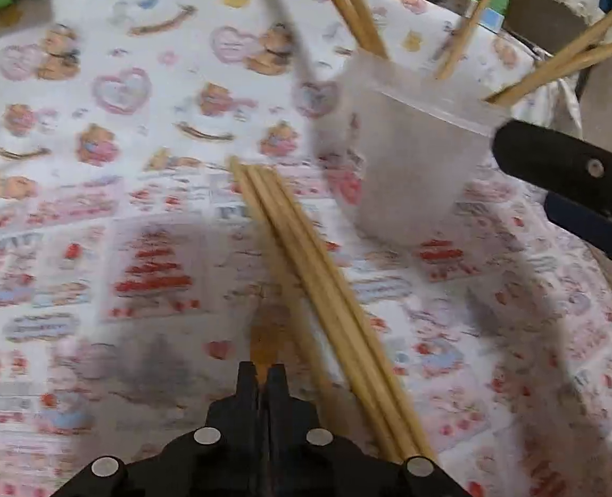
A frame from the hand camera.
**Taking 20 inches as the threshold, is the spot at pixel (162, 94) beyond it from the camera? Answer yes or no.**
no

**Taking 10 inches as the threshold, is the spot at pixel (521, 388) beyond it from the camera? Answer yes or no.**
no

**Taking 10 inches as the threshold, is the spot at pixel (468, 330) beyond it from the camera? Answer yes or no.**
no

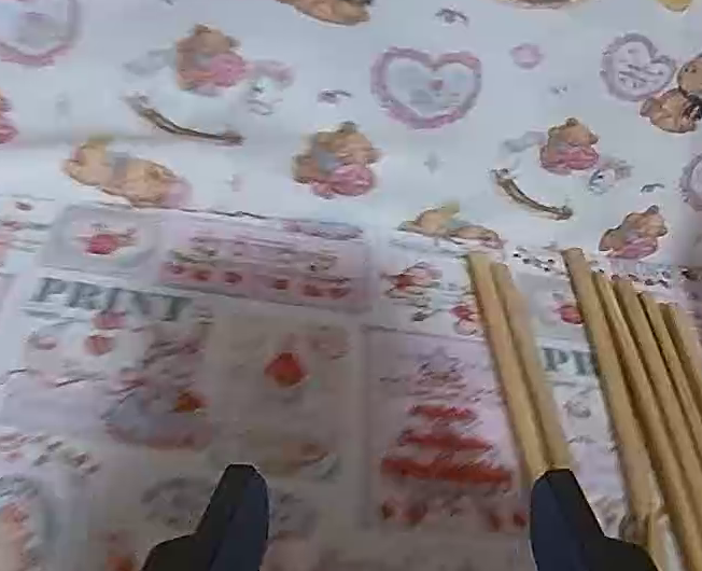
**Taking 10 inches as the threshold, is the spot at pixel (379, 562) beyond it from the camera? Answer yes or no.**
no

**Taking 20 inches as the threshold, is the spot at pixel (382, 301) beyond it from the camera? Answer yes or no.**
no

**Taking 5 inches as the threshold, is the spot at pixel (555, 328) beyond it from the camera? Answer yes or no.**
yes

